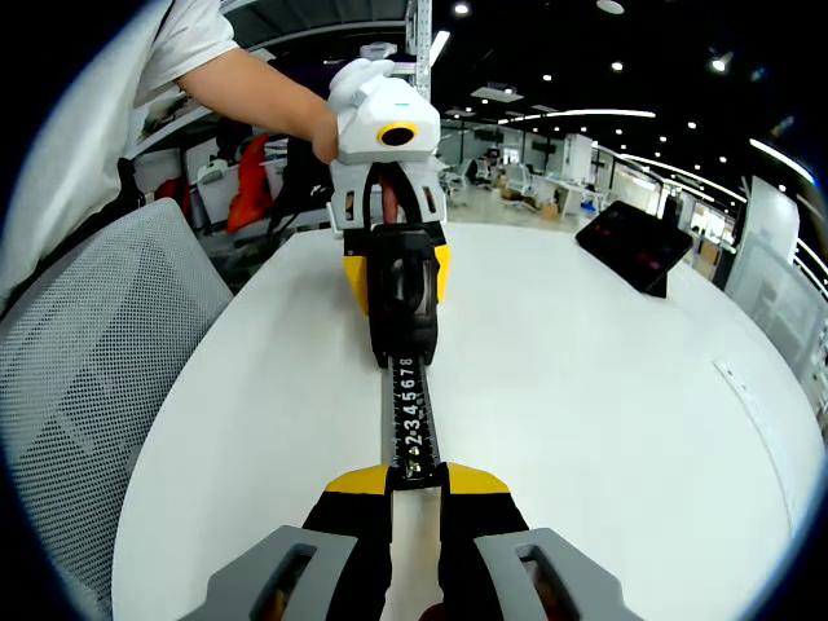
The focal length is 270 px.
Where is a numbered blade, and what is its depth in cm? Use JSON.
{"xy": [415, 452], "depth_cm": 11.9}
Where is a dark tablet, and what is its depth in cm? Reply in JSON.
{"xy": [639, 246], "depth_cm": 34.0}
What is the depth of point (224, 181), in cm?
87.7
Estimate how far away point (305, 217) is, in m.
0.911
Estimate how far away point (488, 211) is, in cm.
362.7
